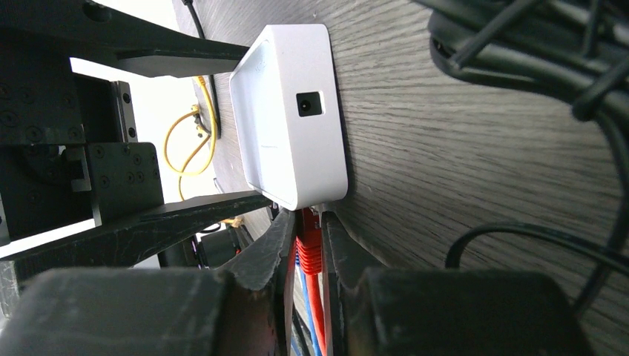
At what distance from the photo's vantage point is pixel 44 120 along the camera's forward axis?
0.423 feet

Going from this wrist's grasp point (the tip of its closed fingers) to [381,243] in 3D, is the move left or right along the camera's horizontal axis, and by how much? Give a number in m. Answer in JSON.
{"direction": "right", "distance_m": 0.028}

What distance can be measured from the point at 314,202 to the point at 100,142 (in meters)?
0.13

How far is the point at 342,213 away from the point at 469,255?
72mm

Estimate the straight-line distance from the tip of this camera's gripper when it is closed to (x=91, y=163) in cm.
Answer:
10.6

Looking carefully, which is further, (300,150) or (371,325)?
(300,150)

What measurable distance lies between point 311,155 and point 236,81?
0.271ft

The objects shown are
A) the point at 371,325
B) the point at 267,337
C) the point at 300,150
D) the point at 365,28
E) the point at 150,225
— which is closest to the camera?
the point at 371,325

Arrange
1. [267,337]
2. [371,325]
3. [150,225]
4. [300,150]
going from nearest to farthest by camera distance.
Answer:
[371,325]
[267,337]
[300,150]
[150,225]

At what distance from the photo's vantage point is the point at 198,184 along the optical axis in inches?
32.55

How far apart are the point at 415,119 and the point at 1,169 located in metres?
0.16

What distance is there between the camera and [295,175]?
118 millimetres

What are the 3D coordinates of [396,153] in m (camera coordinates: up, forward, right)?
(0.008, 0.100, 0.025)

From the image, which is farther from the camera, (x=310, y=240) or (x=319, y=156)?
(x=310, y=240)

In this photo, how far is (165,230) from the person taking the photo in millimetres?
146

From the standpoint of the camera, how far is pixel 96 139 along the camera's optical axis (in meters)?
0.17

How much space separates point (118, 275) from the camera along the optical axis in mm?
34

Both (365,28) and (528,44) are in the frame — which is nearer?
(528,44)

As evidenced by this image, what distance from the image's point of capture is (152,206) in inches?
7.42

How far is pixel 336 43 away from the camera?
0.378 feet

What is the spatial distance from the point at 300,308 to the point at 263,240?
0.519ft

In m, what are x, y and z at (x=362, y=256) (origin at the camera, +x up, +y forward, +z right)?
(-0.021, 0.087, 0.013)

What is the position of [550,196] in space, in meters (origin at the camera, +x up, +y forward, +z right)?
(-0.003, 0.060, 0.044)

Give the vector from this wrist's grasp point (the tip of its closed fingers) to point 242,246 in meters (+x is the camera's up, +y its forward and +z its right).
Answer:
(-0.095, 0.385, -0.121)

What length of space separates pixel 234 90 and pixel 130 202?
0.08m

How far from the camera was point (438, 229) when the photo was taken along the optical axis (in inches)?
3.59

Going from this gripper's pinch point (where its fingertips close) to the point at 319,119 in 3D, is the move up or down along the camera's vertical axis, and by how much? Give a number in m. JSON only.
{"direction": "up", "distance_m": 0.039}
